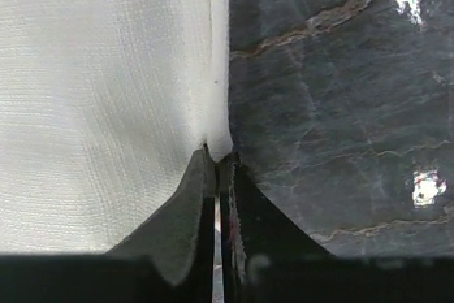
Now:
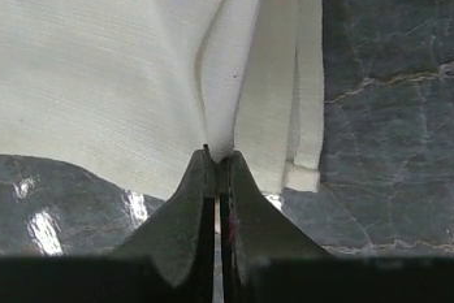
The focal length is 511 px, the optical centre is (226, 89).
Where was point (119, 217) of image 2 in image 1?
hidden
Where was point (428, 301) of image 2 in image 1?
on the gripper
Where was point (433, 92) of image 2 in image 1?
[308, 54]
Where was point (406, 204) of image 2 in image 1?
[312, 192]
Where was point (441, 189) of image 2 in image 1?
[345, 166]
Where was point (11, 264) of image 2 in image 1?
on the gripper
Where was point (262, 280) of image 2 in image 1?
on the gripper
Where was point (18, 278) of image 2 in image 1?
on the gripper
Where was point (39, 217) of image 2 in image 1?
out of view
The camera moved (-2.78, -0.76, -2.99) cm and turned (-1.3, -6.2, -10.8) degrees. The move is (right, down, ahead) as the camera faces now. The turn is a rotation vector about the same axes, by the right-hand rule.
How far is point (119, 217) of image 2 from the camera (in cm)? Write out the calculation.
Same point in image 1: hidden, so can't triangulate
Depth by eye ~ 23.8 cm
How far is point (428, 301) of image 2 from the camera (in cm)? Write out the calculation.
Same point in image 1: it moves with the camera, so can't triangulate
Depth by eye ~ 3.2 cm
